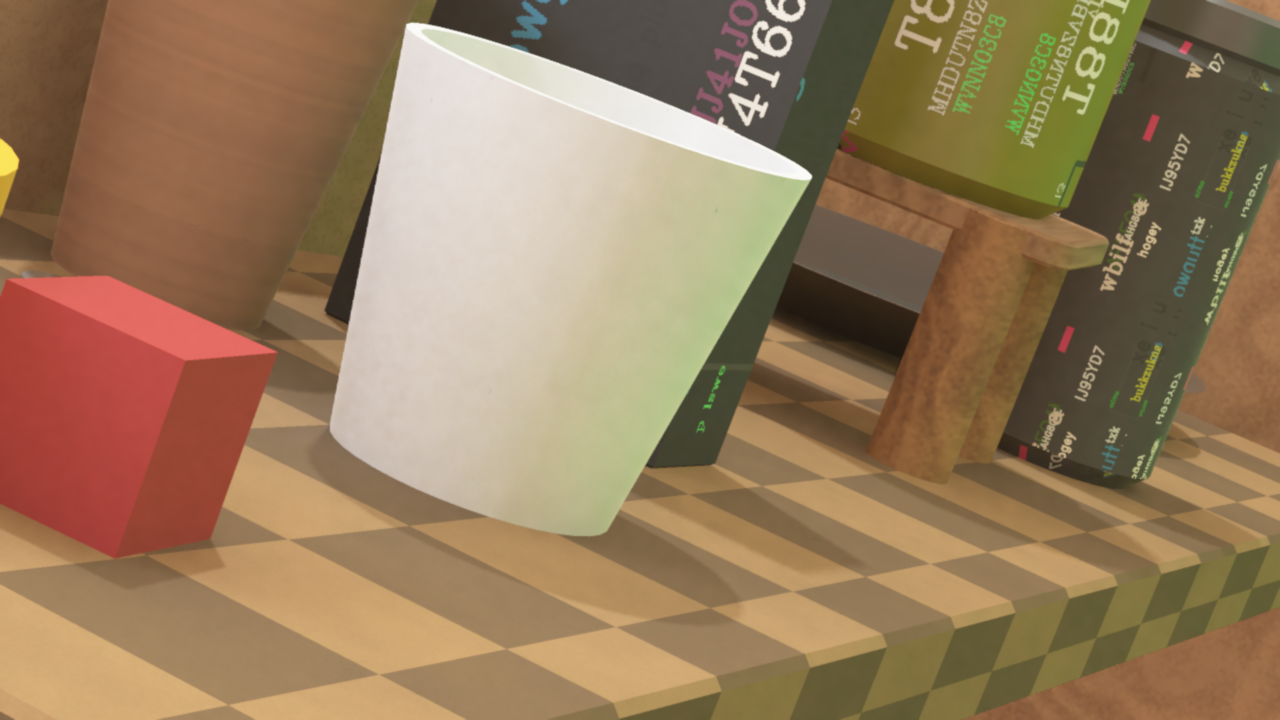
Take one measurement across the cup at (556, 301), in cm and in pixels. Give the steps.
Actual size ~ 7.2 cm
Opposite edges: (367, 231), (706, 358)
Apparent size = sqrt((706 - 367)**2 + (358 - 231)**2) = 362 px
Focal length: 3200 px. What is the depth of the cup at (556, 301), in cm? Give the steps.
Depth = focal length * actual size / apparent size = 3200 * 7.2 / 362 = 63.6 cm
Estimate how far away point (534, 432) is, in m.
0.62
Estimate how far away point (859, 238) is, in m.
1.24
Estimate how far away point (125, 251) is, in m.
0.70
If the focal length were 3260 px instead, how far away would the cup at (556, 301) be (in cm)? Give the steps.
Depth = focal length * actual size / apparent size = 3260 * 7.2 / 362 = 64.8 cm
